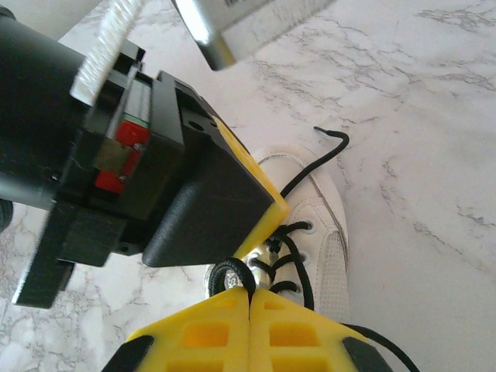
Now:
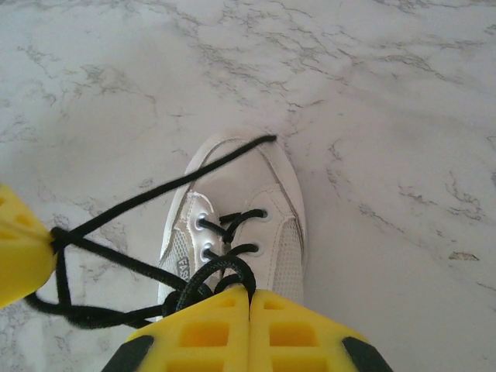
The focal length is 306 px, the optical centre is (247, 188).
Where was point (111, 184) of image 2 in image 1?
hidden
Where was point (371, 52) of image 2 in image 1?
[429, 70]
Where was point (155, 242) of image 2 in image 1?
hidden
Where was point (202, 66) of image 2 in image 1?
[257, 81]
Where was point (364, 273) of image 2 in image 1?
[418, 292]
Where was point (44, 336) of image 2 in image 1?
[104, 324]
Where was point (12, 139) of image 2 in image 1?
hidden
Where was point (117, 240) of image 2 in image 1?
hidden
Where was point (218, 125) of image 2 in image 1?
[271, 138]
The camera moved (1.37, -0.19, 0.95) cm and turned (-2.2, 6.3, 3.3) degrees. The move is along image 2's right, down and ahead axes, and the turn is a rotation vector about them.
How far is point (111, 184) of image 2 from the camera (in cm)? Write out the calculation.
Match in image 1: hidden, so can't triangulate
Estimated depth ≈ 26.0 cm
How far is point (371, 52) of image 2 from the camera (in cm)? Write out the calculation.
Match in image 1: (429, 70)
Lens distortion: small
Corrected for the turn = (429, 70) rotated by (2.2, -6.3, -3.3) degrees = (382, 54)
Parallax in x = 382 - 371 = 11 px
Pixels from centre = 382 - 247 = 135 px
Depth = (focal length * move right - pixels from centre * move ahead) / parallax = (306 * 1.37 - 135 * 0.95) / 11 = (419.22 - 128.25) / 11 = 290.97 / 11 = 26.5 cm
